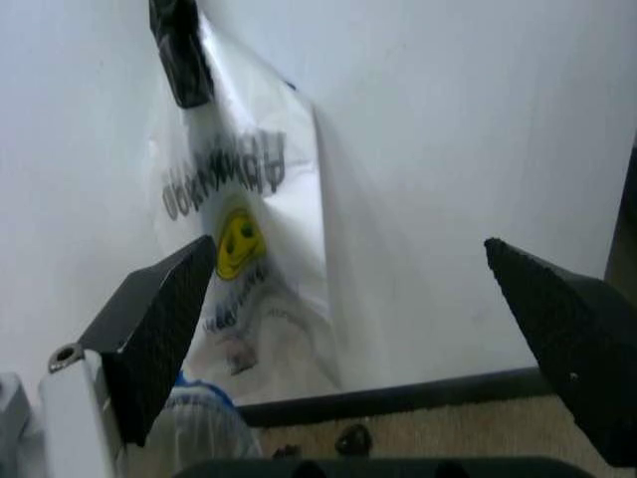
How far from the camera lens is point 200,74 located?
36.9cm

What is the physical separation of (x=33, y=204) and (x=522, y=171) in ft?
2.337

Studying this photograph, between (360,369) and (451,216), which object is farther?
(360,369)

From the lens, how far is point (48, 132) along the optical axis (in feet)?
1.468

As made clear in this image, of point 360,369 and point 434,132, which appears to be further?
point 360,369

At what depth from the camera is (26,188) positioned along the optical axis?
1.595 feet

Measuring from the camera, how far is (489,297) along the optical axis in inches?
19.75

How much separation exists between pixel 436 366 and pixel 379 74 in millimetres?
387

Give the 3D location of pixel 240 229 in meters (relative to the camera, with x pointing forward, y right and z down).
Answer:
(0.467, -0.108, -0.014)

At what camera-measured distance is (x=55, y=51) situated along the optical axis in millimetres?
403

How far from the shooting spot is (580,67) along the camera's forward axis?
0.369 meters

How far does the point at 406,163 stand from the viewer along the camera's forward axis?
16.84 inches

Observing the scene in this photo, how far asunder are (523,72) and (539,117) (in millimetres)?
50

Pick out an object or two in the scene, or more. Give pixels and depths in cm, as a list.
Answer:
- hanging bag [250,229]: 46.8 cm

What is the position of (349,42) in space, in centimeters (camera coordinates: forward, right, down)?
(37.6, 4.0, -17.5)

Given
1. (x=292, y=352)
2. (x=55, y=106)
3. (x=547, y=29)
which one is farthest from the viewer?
(x=292, y=352)

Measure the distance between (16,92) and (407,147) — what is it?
0.522 metres

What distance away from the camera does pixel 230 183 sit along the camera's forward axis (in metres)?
0.434
